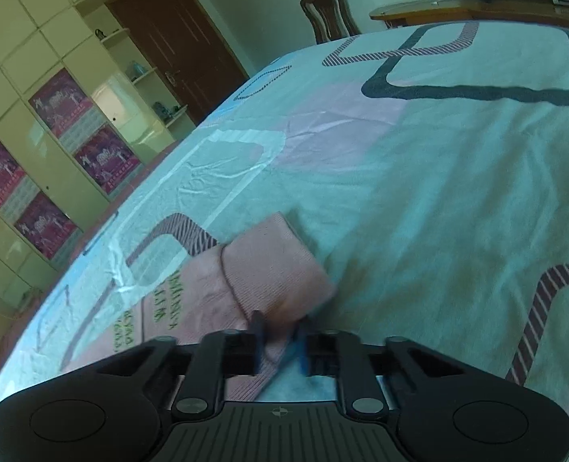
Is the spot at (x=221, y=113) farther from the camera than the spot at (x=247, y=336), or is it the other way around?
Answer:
spot at (x=221, y=113)
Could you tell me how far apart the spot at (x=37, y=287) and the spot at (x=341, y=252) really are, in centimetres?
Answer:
273.2
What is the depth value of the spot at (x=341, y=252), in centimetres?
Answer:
15.4
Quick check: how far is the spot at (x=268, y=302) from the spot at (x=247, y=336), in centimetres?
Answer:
5.5
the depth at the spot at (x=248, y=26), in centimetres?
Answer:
246.8
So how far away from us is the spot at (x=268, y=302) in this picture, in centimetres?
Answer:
15.0
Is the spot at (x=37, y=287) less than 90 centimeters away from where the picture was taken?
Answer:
No.
